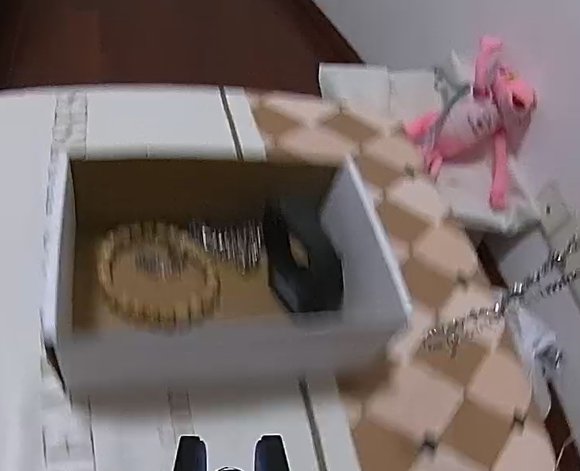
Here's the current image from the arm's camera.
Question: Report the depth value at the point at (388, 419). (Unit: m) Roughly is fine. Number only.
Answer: 0.28

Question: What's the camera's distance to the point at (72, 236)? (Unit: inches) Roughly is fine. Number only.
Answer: 11

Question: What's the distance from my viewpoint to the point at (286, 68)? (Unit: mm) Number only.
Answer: 1414

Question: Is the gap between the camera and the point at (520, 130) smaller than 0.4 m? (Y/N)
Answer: N

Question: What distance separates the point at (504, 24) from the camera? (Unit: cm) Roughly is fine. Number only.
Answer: 88

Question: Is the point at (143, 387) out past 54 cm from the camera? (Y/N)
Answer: N

